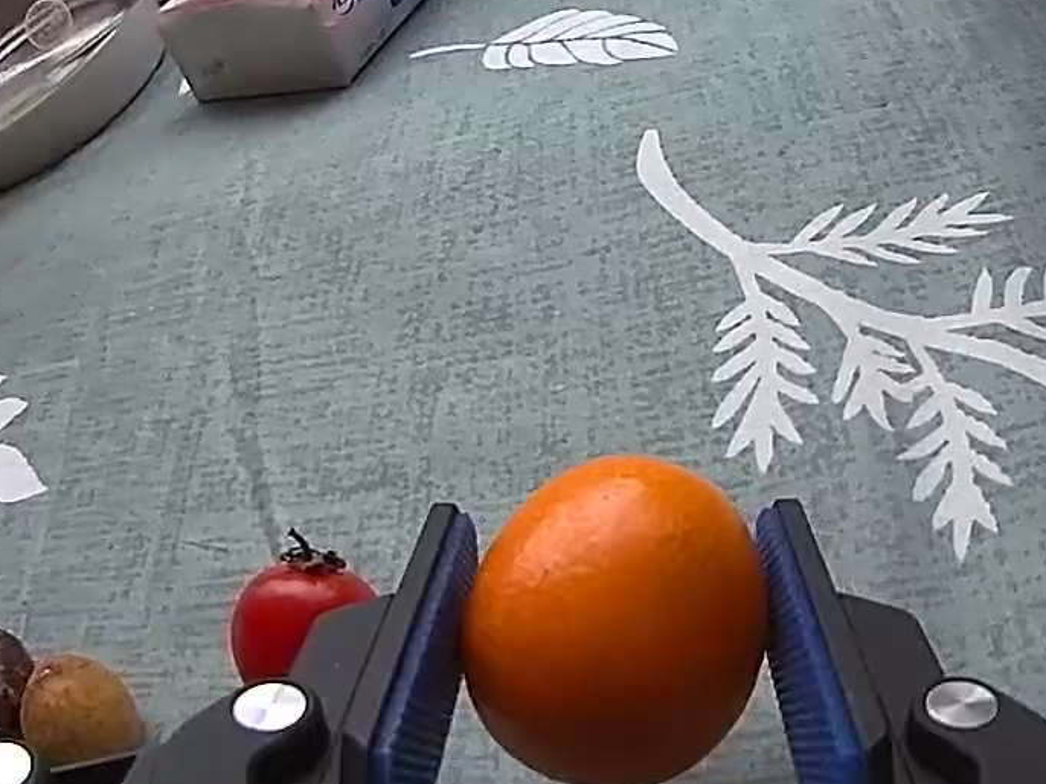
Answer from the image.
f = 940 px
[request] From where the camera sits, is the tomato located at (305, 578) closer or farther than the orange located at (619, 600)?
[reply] Farther.
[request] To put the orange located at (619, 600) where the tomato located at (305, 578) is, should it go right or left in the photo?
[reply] Left.
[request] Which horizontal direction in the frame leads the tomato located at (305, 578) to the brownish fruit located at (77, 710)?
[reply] Left.
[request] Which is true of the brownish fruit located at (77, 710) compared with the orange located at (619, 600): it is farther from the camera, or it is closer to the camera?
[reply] Farther.
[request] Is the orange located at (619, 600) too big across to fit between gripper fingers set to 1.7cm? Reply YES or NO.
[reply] YES.
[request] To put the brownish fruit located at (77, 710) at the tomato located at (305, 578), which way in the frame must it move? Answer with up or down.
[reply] Up.
